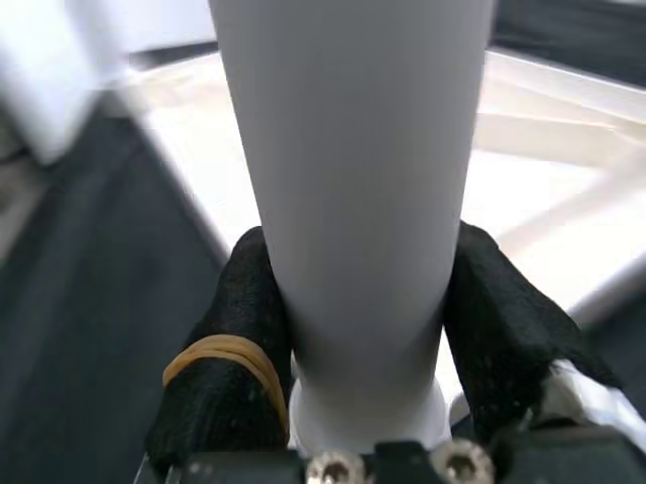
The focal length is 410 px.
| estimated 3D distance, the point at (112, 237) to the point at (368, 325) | 0.302 metres |
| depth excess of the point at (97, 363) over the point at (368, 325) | 0.163 metres |
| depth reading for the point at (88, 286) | 0.277 metres |
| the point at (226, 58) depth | 0.059 metres |
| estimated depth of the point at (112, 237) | 0.317 metres |
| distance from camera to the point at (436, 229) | 0.062 metres |
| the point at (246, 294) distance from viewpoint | 0.070 metres |
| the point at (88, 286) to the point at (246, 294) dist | 0.255 metres |
